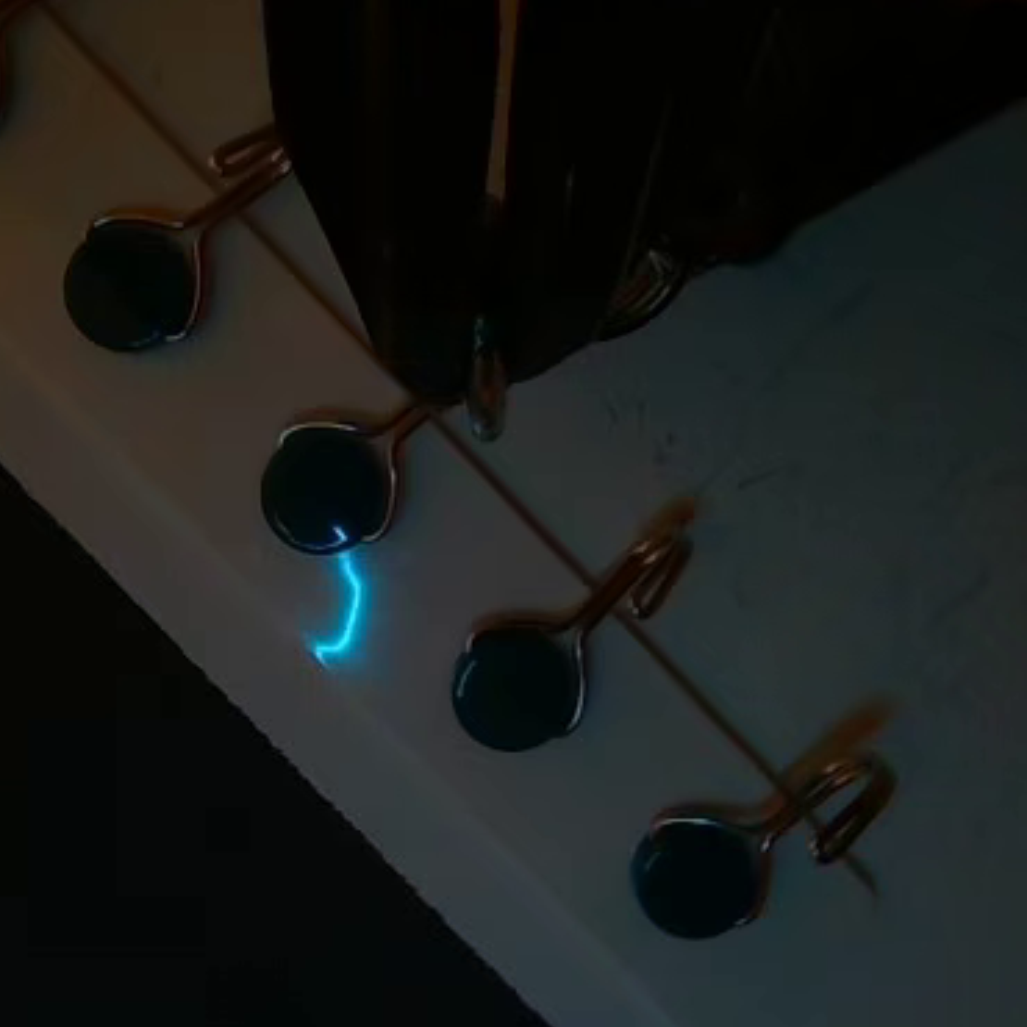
object width the hook cap at pixel <323, 487> = 2.0 cm
